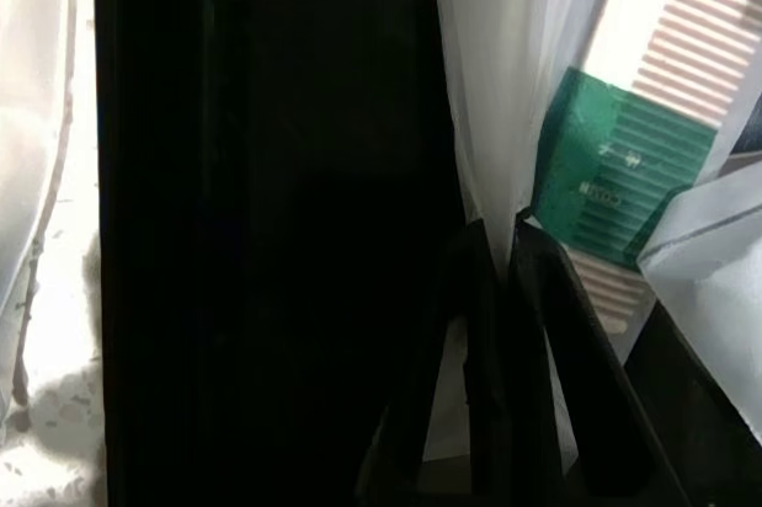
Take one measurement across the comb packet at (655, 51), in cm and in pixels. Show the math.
Actual span ≈ 3.6 cm
Opposite edges: (571, 9), (755, 101)
Span in the image = √((755 - 571)² + (101 - 9)²) = 206 px
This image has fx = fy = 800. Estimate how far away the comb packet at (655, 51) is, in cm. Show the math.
Distance = focal length · actual span / span in the image = 800 · 3.6 / 206 = 14.0 cm
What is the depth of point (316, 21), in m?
0.144
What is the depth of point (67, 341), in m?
0.167
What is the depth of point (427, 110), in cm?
14.7
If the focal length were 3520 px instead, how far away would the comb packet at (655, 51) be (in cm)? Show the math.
Distance = focal length · actual span / span in the image = 3520 · 3.6 / 206 = 61.5 cm
